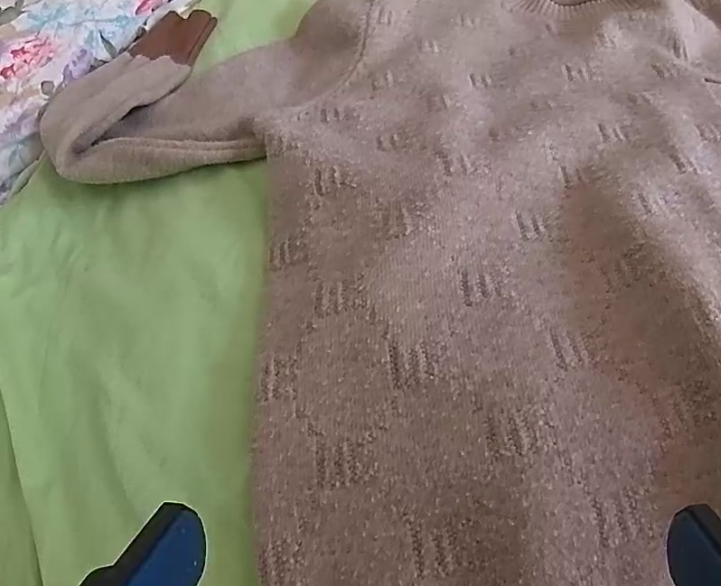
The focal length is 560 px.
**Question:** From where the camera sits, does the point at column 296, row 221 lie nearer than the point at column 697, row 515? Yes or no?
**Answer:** No.

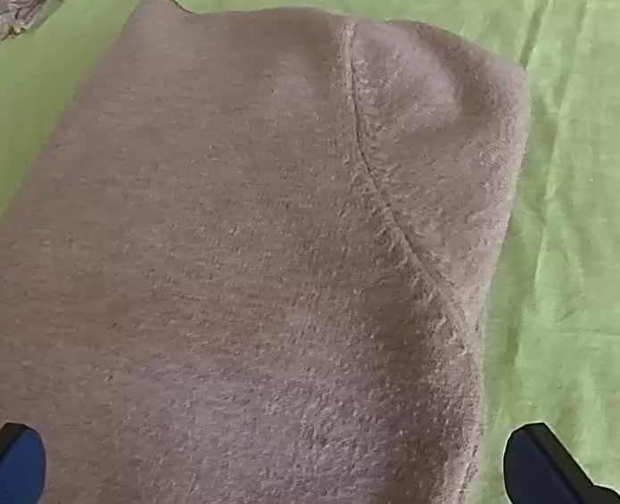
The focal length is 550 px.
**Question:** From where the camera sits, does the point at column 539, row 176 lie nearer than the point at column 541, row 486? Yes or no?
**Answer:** No.

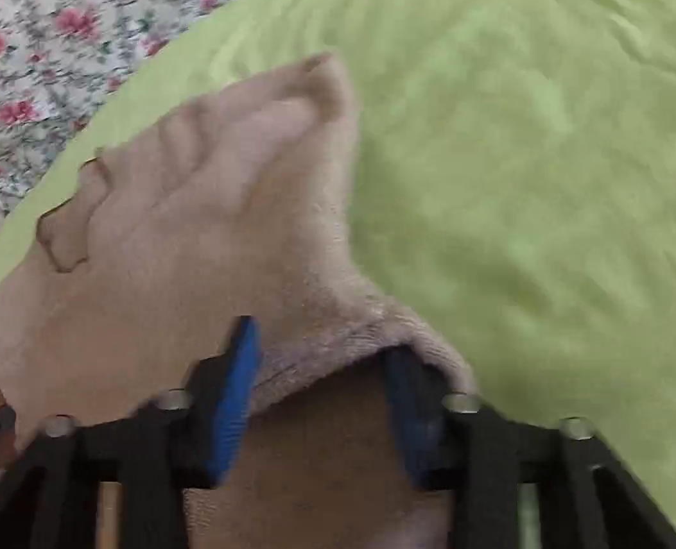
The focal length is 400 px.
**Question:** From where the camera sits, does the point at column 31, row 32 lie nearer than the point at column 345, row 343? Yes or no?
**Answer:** No.

